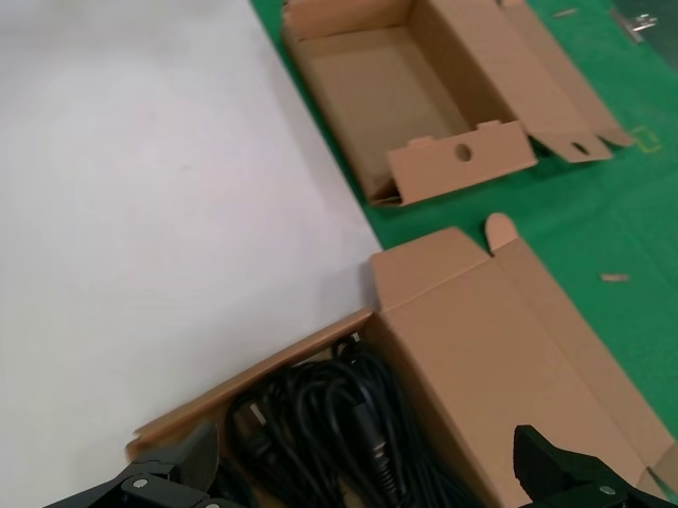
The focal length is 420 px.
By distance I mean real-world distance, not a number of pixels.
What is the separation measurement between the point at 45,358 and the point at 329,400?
20.7cm

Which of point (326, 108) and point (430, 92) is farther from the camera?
point (430, 92)

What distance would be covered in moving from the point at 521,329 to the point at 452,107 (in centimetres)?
27.9

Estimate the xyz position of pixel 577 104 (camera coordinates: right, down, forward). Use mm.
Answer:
(320, -206, 555)

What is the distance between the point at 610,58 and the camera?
2.010 ft

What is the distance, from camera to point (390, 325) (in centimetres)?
31.2

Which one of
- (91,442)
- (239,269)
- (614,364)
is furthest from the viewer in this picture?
(614,364)

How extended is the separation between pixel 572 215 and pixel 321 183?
0.977ft

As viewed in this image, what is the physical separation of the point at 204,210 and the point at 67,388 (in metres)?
0.173

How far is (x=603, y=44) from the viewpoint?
2.040ft

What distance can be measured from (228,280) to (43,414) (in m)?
0.155

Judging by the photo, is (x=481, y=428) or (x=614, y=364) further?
(x=614, y=364)

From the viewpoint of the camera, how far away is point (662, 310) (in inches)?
17.84

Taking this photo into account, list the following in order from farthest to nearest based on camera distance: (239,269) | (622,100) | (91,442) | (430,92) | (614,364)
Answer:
(622,100) > (430,92) > (614,364) > (239,269) > (91,442)

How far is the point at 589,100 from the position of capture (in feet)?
1.848

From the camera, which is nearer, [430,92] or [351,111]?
[351,111]

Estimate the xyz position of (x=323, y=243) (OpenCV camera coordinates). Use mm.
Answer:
(-16, -12, 384)

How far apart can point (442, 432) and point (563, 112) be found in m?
0.441

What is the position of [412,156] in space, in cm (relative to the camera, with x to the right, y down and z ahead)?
(6.5, -9.2, 38.0)

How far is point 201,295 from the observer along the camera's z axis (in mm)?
339

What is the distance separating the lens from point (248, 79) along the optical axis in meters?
0.441

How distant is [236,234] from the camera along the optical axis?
36.7 cm

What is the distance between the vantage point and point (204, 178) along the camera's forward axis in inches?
15.04
